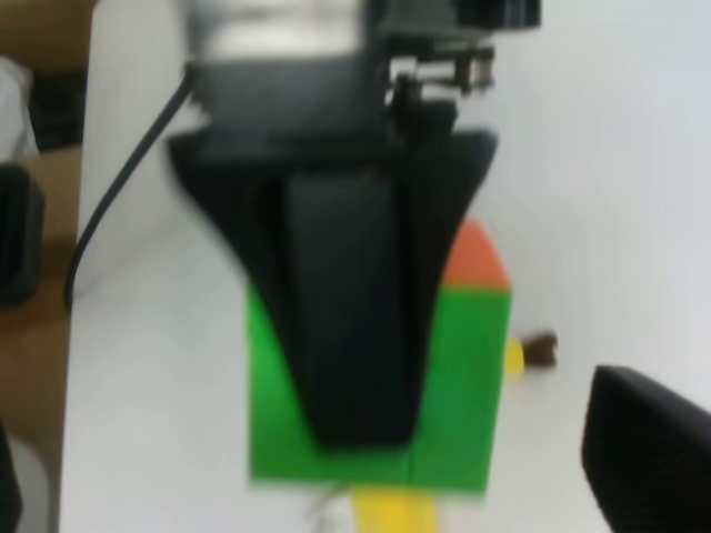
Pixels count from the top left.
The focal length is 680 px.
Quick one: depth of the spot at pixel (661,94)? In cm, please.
Close to 53.6 centimeters.
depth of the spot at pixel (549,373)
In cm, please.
The spot at pixel (549,373) sits about 43.5 centimeters away.
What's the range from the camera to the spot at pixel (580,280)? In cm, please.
The camera is 46.4 centimeters from the spot at pixel (580,280).
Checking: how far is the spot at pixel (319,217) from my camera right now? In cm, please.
Maybe 12.6 centimeters.
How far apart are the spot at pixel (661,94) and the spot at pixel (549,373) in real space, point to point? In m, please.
Looks like 0.255 meters.
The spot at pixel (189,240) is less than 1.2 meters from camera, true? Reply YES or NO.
YES
